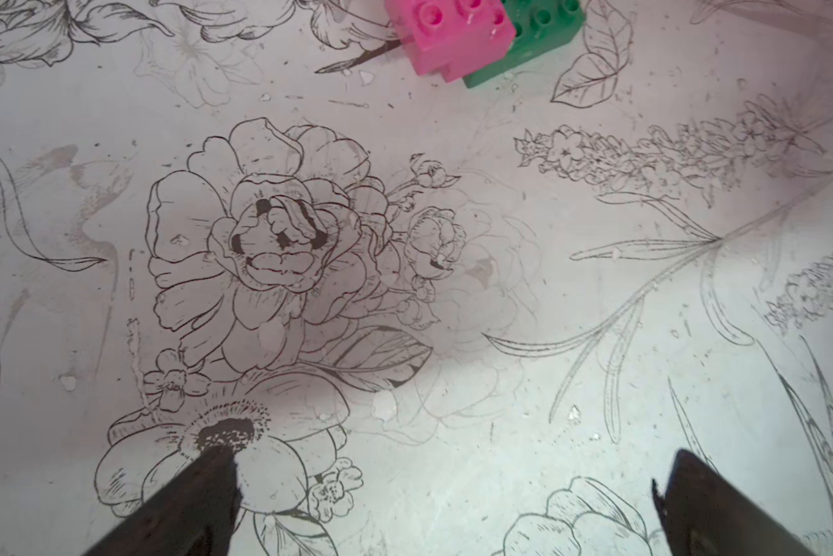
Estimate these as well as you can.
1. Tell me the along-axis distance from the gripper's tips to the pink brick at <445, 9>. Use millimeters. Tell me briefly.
Still 113 millimetres.
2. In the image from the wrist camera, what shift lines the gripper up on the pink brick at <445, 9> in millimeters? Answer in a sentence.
That's 2 millimetres left and 83 millimetres up.
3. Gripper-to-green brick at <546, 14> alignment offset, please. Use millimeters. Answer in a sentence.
I'd say 44 millimetres right and 80 millimetres up.
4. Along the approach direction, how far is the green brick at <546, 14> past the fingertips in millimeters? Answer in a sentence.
It's 163 millimetres.
